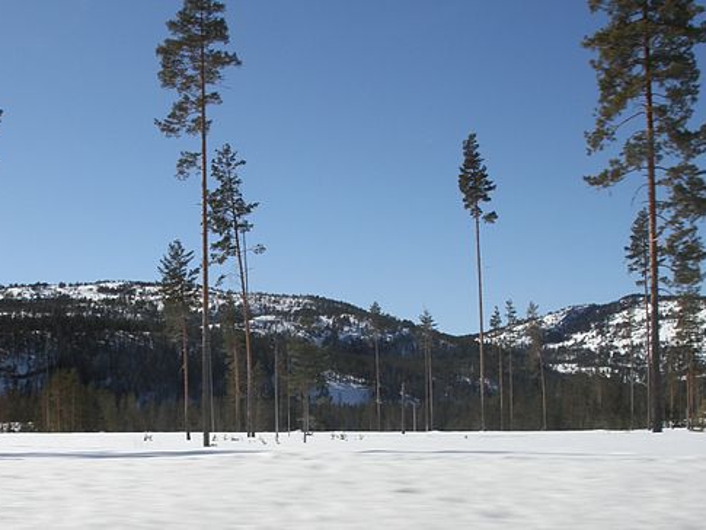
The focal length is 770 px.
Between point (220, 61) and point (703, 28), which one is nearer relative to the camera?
point (703, 28)

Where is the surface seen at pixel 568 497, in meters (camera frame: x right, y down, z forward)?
(1.77, 1.93, 6.63)

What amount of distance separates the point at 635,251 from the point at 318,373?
28903 millimetres

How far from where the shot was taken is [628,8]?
21796mm

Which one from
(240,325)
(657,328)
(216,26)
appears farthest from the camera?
(240,325)

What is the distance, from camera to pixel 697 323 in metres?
59.7

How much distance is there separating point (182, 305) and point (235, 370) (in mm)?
10154

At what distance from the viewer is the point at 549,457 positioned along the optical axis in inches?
371

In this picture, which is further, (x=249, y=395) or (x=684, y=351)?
(x=684, y=351)

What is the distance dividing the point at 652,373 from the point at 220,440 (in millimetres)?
17264

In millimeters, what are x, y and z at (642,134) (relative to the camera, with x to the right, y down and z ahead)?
(7857, -3568, 22117)

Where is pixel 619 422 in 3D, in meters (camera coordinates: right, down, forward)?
(24.66, 14.78, 75.27)

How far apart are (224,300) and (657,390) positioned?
102ft

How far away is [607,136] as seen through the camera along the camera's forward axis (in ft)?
74.4

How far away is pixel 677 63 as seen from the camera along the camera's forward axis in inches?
850

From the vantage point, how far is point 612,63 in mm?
22156

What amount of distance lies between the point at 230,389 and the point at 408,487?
63.9 m

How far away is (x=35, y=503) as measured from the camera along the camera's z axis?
628 centimetres

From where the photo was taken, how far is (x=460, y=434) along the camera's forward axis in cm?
2972

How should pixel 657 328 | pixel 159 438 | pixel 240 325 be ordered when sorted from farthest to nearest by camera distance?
pixel 240 325 → pixel 159 438 → pixel 657 328

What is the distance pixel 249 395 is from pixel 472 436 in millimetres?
11723

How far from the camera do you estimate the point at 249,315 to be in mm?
40268
